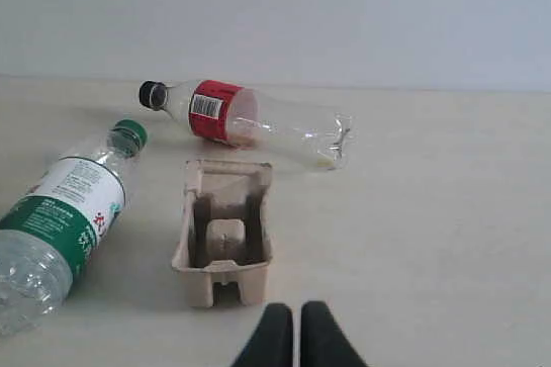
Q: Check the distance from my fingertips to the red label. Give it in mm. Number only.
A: 420
